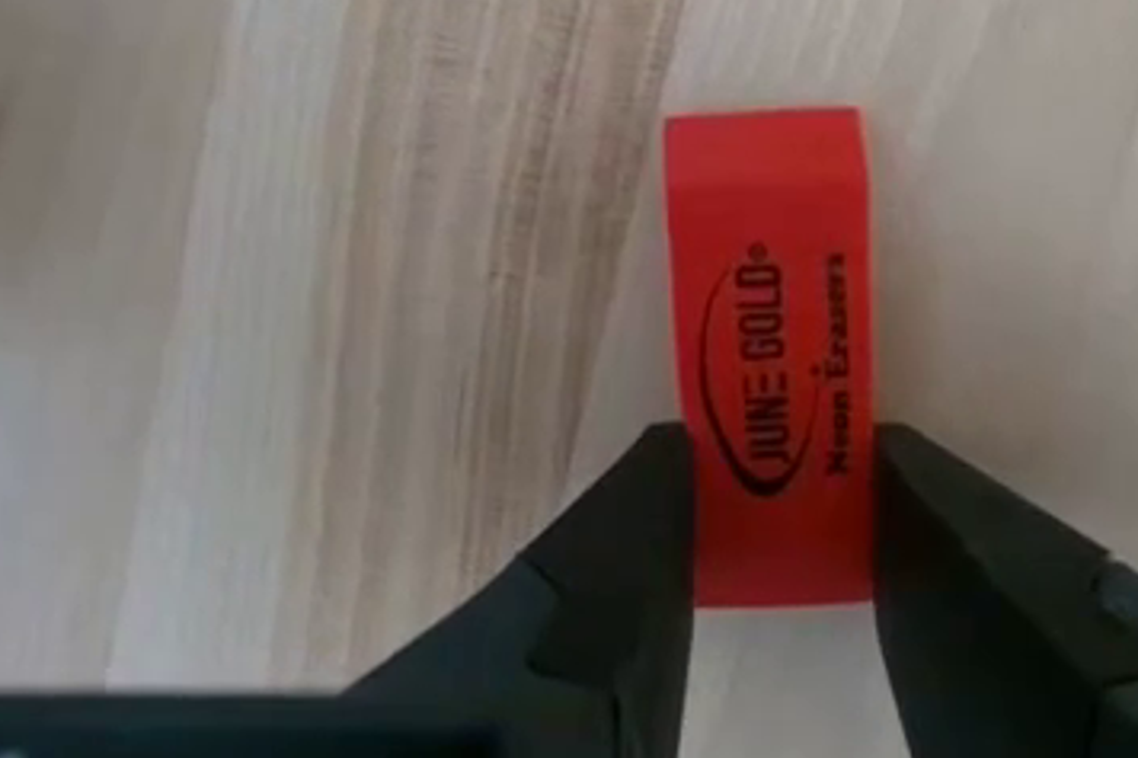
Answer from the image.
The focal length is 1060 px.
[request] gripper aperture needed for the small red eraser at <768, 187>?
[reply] 0.7 in
